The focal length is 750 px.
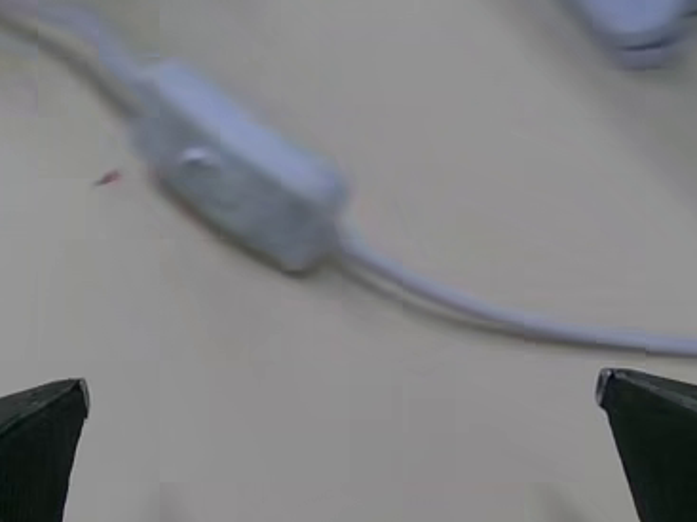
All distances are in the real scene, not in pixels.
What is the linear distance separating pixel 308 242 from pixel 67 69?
103mm

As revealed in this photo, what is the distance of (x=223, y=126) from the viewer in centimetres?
17.4

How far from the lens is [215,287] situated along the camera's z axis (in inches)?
7.07

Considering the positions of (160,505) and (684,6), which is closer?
(160,505)

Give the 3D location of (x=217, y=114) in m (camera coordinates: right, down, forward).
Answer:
(-0.031, -0.034, 0.176)

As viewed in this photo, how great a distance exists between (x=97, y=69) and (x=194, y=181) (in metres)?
0.068

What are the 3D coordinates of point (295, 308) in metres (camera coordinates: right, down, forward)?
(-0.013, 0.011, 0.178)

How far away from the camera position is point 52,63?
223mm

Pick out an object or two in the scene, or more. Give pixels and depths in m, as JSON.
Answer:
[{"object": "switch", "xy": [234, 188], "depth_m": 0.175}]

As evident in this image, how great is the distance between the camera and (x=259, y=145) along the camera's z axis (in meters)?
0.171

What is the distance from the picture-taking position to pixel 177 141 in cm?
18.3

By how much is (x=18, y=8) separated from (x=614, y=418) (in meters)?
0.220

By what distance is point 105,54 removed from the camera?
0.744 ft

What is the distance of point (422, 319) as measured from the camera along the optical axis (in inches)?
7.05

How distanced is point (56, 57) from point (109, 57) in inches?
0.63

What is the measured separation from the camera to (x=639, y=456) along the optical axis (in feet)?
0.317
